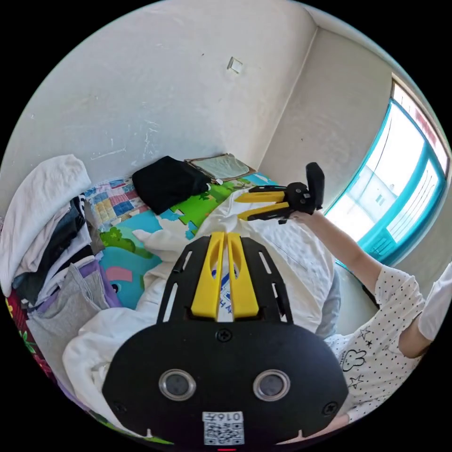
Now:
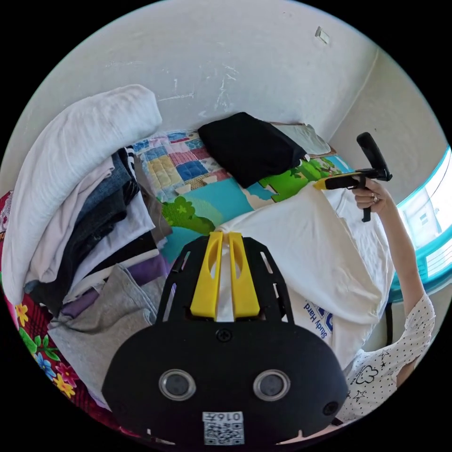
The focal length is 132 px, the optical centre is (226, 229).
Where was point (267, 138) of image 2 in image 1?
[177, 174]
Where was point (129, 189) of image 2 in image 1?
[79, 220]
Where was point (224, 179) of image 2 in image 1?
[144, 211]
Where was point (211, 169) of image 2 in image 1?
[136, 205]
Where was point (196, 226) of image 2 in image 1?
[122, 244]
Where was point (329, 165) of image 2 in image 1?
[245, 182]
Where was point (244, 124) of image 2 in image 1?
[165, 166]
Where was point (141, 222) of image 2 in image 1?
[84, 239]
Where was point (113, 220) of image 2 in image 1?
[70, 236]
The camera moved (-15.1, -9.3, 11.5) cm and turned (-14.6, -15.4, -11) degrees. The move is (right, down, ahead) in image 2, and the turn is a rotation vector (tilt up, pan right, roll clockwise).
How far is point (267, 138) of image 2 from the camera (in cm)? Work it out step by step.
Match in image 1: (177, 174)
Lens distortion: too large to triangulate
Estimated depth ≈ 36.6 cm
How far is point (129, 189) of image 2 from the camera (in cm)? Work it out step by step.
Match in image 1: (79, 220)
Lens distortion: too large to triangulate
Estimated depth ≈ 17.3 cm
